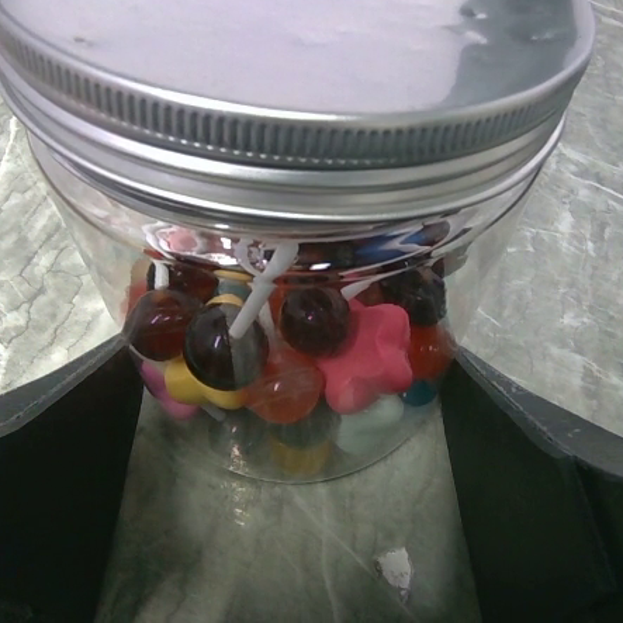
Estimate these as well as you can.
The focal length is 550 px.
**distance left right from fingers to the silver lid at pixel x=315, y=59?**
Right by 6 millimeters

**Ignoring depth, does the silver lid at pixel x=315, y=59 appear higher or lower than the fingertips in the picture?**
Higher

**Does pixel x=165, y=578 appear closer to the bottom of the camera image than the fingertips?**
Yes

